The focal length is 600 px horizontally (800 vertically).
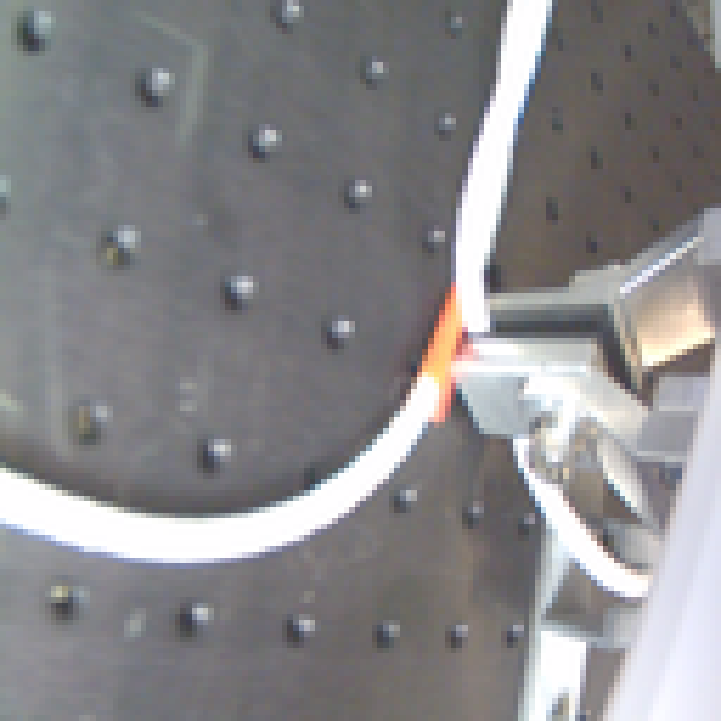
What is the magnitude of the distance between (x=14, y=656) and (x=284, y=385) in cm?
6.6

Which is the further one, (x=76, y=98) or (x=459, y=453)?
(x=459, y=453)

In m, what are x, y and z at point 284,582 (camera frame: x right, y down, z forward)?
(-0.015, 0.034, 0.121)

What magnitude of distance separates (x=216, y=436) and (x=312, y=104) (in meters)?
0.058

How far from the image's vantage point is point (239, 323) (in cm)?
11.6

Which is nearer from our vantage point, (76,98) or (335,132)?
(76,98)

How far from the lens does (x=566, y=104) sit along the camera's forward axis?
18.7cm

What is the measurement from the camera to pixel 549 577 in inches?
6.78

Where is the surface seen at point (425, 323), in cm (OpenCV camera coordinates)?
(1.7, -0.8, 14.6)

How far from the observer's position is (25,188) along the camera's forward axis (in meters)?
0.092

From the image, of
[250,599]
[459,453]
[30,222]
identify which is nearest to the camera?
[30,222]

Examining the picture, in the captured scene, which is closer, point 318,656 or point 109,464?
point 109,464

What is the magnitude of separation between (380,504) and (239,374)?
0.042 metres

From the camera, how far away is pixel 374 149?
137mm

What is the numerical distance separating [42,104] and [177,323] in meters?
0.040

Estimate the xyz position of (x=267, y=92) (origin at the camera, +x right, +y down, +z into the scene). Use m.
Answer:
(-0.019, -0.043, 0.120)

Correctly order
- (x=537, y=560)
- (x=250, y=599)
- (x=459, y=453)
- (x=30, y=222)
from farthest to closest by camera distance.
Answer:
(x=537, y=560)
(x=459, y=453)
(x=250, y=599)
(x=30, y=222)

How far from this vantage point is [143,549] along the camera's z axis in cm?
9.9

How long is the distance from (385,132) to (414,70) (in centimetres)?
1.8

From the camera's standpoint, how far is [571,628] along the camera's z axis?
160 millimetres

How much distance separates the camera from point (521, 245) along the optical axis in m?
0.169

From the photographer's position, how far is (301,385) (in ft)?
0.408

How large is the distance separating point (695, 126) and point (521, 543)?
200mm
